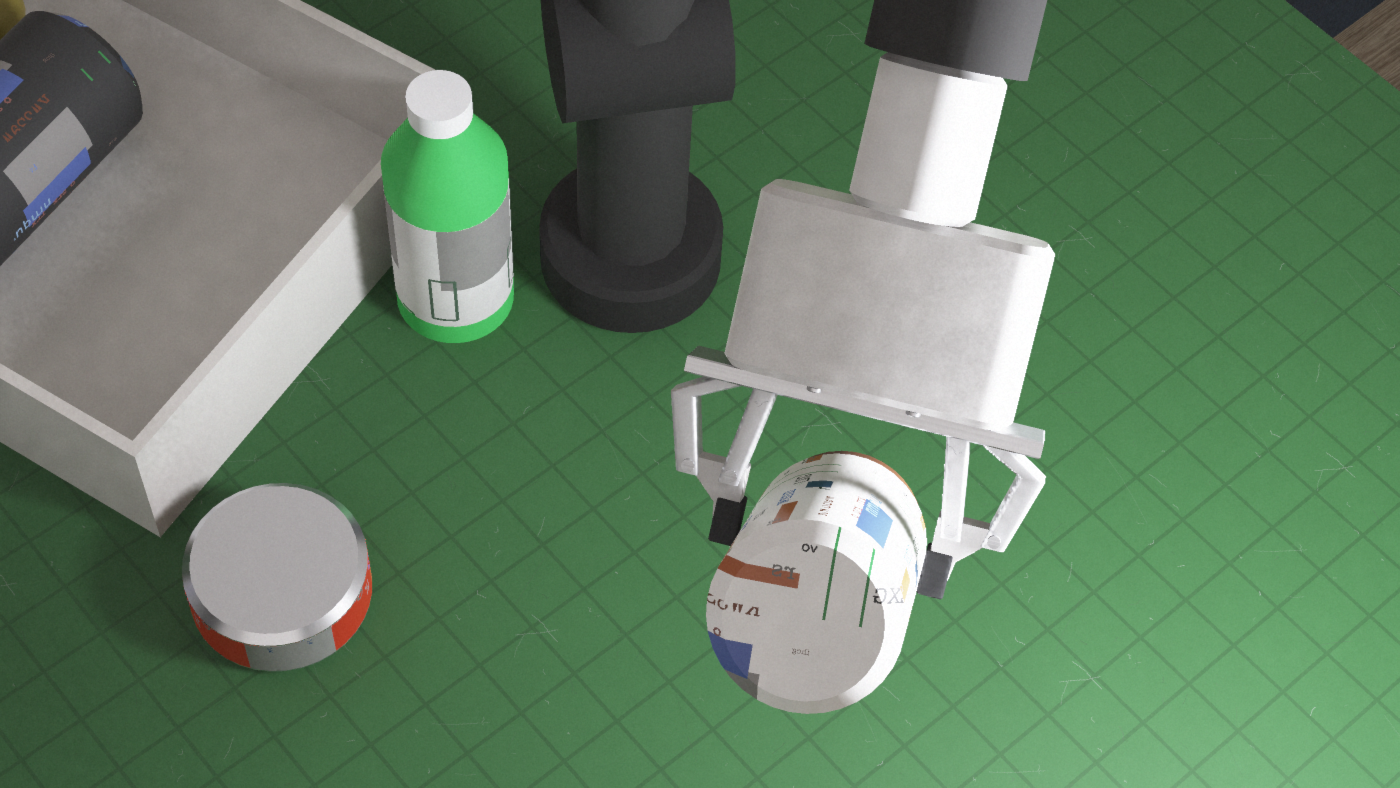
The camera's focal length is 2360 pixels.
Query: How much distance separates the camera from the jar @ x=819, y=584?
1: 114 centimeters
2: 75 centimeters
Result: 2
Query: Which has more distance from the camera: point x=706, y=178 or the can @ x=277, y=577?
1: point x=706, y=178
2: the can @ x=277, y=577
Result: 1
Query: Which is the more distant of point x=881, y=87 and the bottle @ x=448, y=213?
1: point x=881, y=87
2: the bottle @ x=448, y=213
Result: 2
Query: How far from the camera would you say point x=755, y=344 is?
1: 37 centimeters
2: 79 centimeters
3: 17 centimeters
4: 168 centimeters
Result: 2
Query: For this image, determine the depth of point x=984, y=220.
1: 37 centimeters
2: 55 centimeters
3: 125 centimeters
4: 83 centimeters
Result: 3
